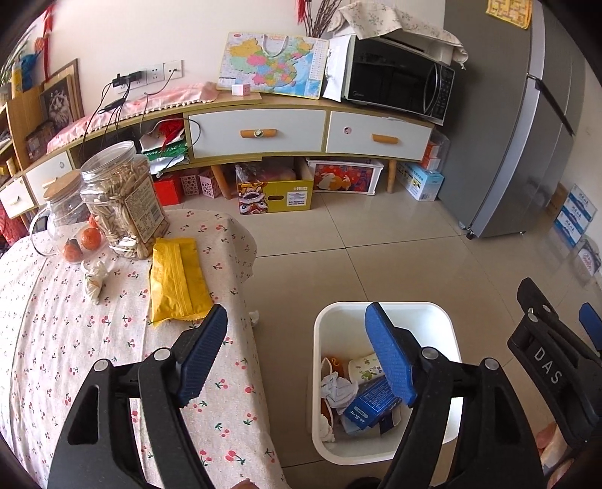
(1) Give the 3D distance separating the white trash bin near (x=447, y=320) and the snack jar near (x=122, y=196).
Solution: Roughly 49.4 centimetres
(2) Tell me the distance from the camera to the microwave near (x=398, y=82).
Solution: Roughly 60.5 centimetres
(3) does the white trash bin near (x=447, y=320) sit further than 20 centimetres away from the lens
Solution: Yes
(4) Is it the yellow wrapper near (x=176, y=278) or the point at (x=315, y=157) that's closer to the camera?
Solution: The yellow wrapper near (x=176, y=278)
(5) Estimate the distance between the camera and the snack jar near (x=122, y=196).
Solution: Roughly 22.0 centimetres
(6) From this vantage point, how far off is the point at (x=360, y=89)?
Solution: Roughly 61.7 centimetres
